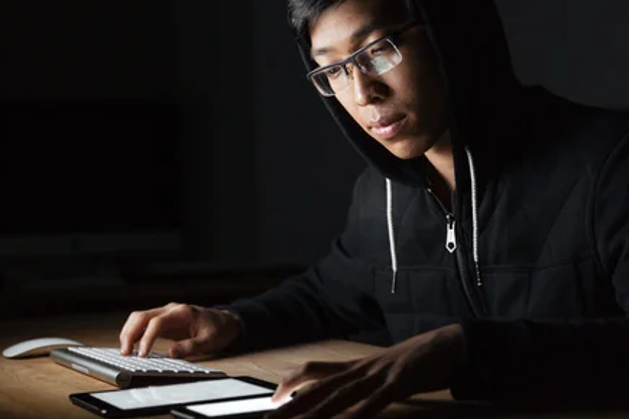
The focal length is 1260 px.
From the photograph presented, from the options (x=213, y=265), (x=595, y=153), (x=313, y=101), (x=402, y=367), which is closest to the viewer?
(x=402, y=367)

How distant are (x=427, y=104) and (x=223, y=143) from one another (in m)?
2.76

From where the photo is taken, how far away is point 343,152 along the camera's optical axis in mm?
4498

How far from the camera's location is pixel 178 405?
1.57 m

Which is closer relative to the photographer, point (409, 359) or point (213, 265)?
point (409, 359)

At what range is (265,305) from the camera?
2.19 m

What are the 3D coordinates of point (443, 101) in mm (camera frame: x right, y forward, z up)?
(206, 2024, 172)

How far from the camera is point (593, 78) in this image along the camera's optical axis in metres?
4.07

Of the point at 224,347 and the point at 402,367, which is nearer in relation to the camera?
the point at 402,367

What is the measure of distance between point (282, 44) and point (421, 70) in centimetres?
262

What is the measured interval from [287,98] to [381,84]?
2.64m

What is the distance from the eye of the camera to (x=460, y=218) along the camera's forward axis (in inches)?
81.0

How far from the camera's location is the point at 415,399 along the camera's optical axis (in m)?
1.62

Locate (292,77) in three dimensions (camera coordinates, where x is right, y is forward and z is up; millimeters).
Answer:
(-78, 4557, 478)

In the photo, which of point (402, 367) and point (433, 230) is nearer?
point (402, 367)

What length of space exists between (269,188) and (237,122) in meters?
0.28

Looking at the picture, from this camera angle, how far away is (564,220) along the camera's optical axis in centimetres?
194

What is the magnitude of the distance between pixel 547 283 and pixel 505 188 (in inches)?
6.5

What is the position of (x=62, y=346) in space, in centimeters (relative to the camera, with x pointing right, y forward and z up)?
(-41, 203, -22)

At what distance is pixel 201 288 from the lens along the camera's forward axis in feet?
11.0

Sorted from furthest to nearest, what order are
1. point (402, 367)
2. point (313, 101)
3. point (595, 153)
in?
point (313, 101), point (595, 153), point (402, 367)

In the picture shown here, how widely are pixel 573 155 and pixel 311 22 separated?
47 centimetres

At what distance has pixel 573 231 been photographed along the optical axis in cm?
193
